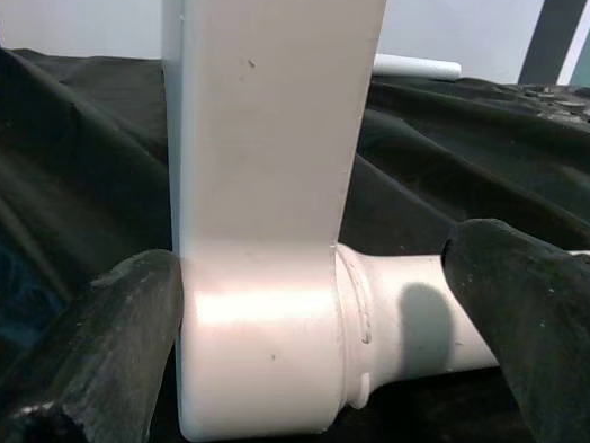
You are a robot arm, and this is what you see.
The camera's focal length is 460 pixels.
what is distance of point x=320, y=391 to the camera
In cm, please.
10.2 cm
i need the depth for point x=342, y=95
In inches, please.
3.5 in
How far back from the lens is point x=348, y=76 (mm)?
87 mm
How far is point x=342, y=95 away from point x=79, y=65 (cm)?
48.6 cm
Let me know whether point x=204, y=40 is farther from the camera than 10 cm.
No
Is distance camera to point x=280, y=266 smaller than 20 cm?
Yes
